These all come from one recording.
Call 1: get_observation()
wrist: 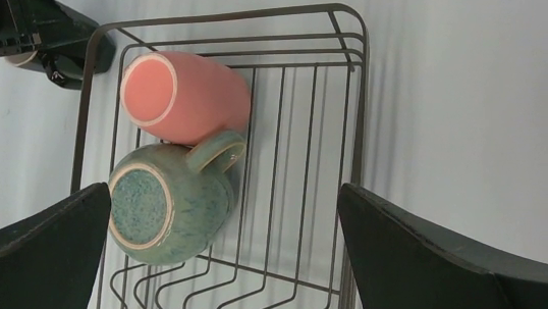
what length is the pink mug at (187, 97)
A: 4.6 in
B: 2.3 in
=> A
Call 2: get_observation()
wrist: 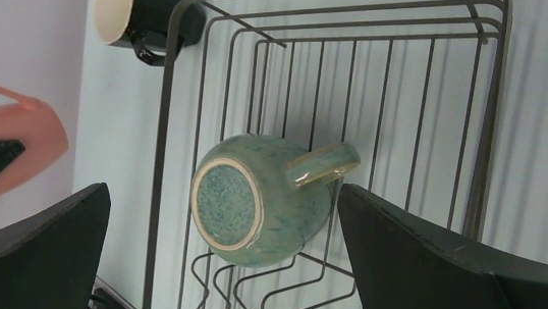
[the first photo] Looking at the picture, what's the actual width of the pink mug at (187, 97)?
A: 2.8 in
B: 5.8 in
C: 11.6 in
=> A
